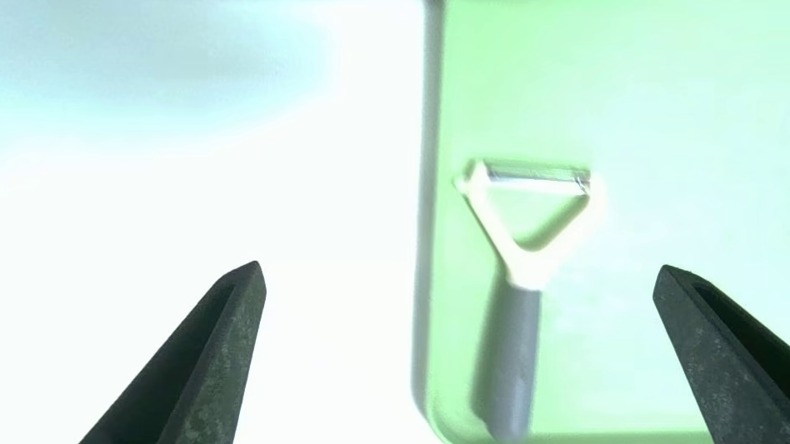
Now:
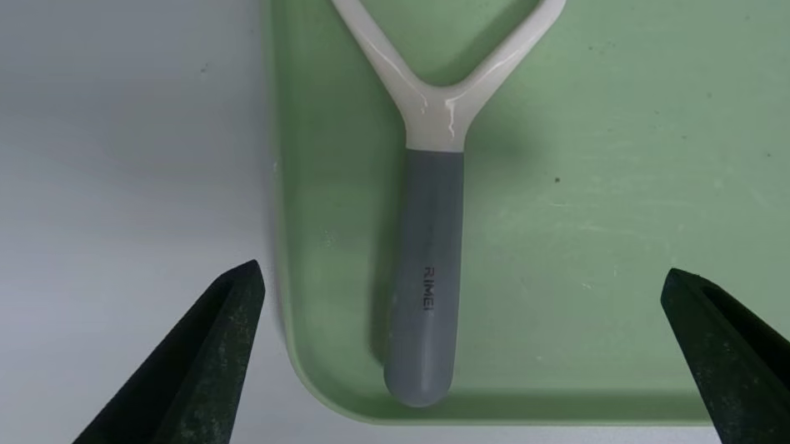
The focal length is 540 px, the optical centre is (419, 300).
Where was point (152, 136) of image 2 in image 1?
[348, 275]
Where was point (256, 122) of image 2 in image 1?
[412, 267]
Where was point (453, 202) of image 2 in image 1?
[536, 316]
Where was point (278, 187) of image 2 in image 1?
[424, 306]
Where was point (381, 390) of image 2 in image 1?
[478, 435]
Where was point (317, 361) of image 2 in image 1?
[438, 416]
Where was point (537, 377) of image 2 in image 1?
[579, 423]
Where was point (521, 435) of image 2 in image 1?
out of view
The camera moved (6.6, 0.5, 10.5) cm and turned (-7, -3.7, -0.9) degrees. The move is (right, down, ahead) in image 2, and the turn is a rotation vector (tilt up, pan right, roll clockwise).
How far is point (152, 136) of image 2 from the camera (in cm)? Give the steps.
Match in image 1: (348, 275)
Lens distortion: small
Without the rotation = (348, 275) rotated by (7, 3.7, 0.9) degrees = (383, 208)
Disparity in x = 383 - 152 = 231 px
Pixels from centre = 383 - 419 = -36 px
Depth = (focal length * move right - pixels from centre * move ahead) / disparity = (540 * 6.6 - (-36) * 10.5) / 231 = (3564 - (-378)) / 231 = 3942 / 231 = 17.1 cm
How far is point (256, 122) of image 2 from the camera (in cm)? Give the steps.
Match in image 1: (412, 267)
Lens distortion: small
Without the rotation = (412, 267) rotated by (7, 3.7, 0.9) degrees = (448, 200)
Disparity in x = 448 - 256 = 192 px
Pixels from centre = 448 - 419 = 29 px
Depth = (focal length * move right - pixels from centre * move ahead) / disparity = (540 * 6.6 - 29 * 10.5) / 192 = (3564 - 304.5) / 192 = 3259.5 / 192 = 17.0 cm
